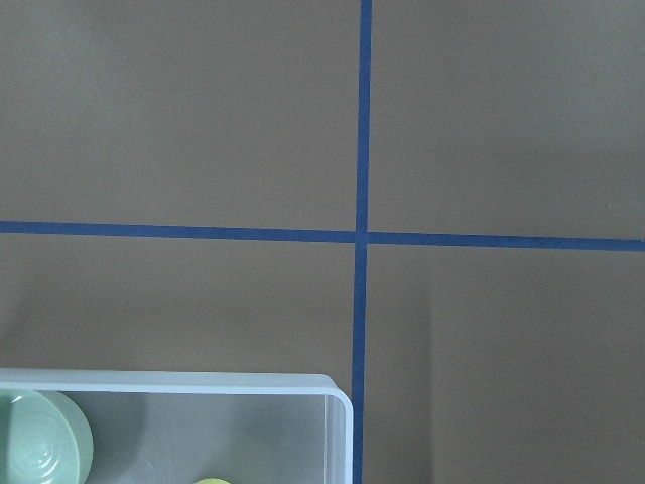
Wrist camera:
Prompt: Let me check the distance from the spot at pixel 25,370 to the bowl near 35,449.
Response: Straight line: 6.7cm.

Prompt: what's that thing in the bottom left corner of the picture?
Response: it's a pale green, round container like a cup or bowl, sitting in a whitish bin.

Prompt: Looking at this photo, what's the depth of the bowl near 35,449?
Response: Around 37.4cm.

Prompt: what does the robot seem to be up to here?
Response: it's hard to tell from one frame, but it seems to be working with items in a bin on a taped-off surface.

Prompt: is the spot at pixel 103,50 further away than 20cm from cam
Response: Yep.

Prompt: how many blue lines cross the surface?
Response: two

